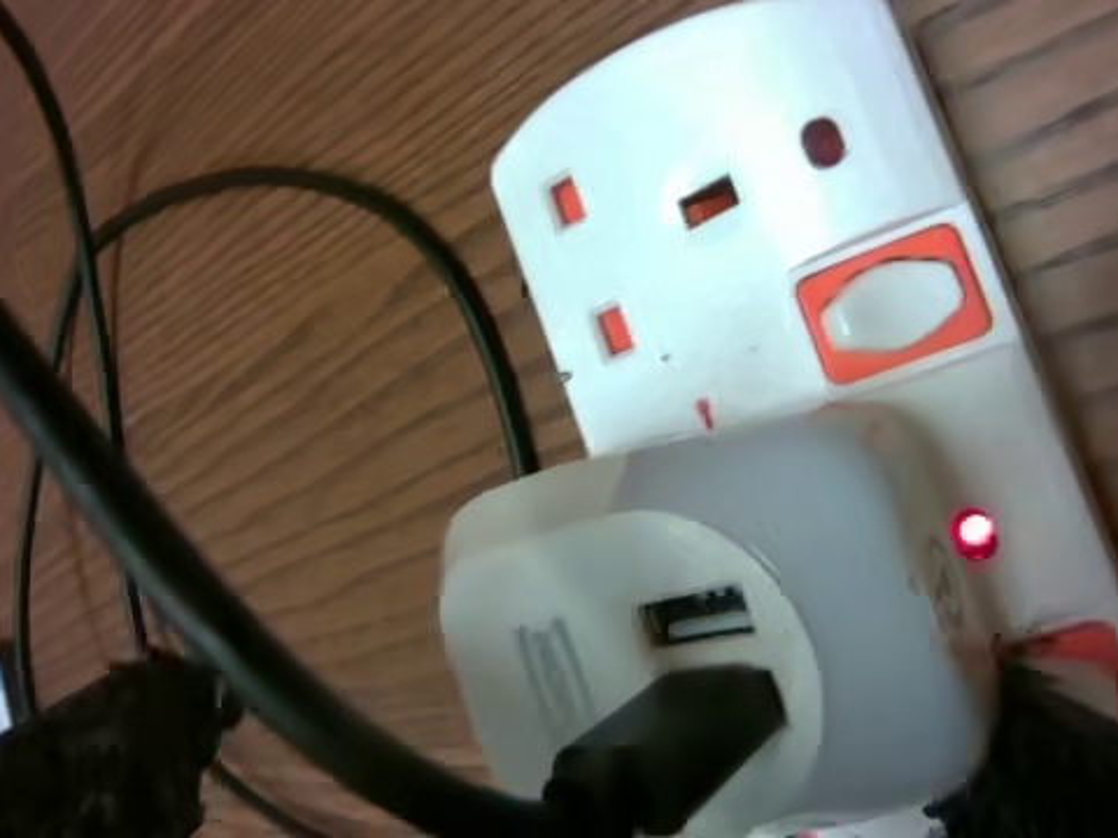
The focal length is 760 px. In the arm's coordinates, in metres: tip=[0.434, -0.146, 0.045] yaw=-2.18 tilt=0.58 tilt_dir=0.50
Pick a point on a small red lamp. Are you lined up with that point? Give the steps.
Small red lamp: at (977, 534)
Spot straight below the gripper: (585, 693)
Gap right in the image: about 0.041 m
Gap up in the image: about 0.019 m
Image right, in the arm's axes = (cos(yaw), sin(yaw)) = (cos(-2.18), sin(-2.18)) = (-0.572, -0.820)
Image up, in the arm's axes = (-sin(yaw), cos(yaw)) = (0.820, -0.572)
Move = gap right * image right + gap up * image up = 0.041 * (-0.572, -0.820) + 0.019 * (0.820, -0.572) = (-0.008, -0.044) m
New position = tip + move = (0.434, -0.146) + (-0.008, -0.044) = (0.426, -0.190) m
Distance to move = sqrt((-0.008)^2 + (-0.044)^2) = 0.045 m
Lined up (within 0.02 m)? 0.045 >= 0.02, so no
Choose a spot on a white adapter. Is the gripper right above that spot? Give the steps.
White adapter: at (711, 580)
Spot straight below the gripper: (585, 693)
Gap right in the image: about 0.018 m
Gap up in the image: about 0.020 m
Image right, in the arm's axes = (cos(yaw), sin(yaw)) = (cos(-2.18), sin(-2.18)) = (-0.572, -0.820)
Image up, in the arm's axes = (-sin(yaw), cos(yaw)) = (0.820, -0.572)
Move = gap right * image right + gap up * image up = 0.018 * (-0.572, -0.820) + 0.020 * (0.820, -0.572) = (0.006, -0.026) m
New position = tip + move = (0.434, -0.146) + (0.006, -0.026) = (0.440, -0.172) m
Distance to move = sqrt(0.006^2 + (-0.026)^2) = 0.027 m
Lined up (within 0.02 m)? 0.027 >= 0.02, so no
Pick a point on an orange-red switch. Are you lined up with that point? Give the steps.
Orange-red switch: at (890, 296)
Spot straight below the gripper: (585, 693)
Gap right in the image: about 0.027 m
Gap up in the image: about 0.048 m
Image right, in the arm's axes = (cos(yaw), sin(yaw)) = (cos(-2.18), sin(-2.18)) = (-0.572, -0.820)
Image up, in the arm's axes = (-sin(yaw), cos(yaw)) = (0.820, -0.572)
Move = gap right * image right + gap up * image up = 0.027 * (-0.572, -0.820) + 0.048 * (0.820, -0.572) = (0.024, -0.050) m
New position = tip + move = (0.434, -0.146) + (0.024, -0.050) = (0.458, -0.196) m
Distance to move = sqrt(0.024^2 + (-0.050)^2) = 0.055 m
Lined up (within 0.02 m)? 0.055 >= 0.02, so no
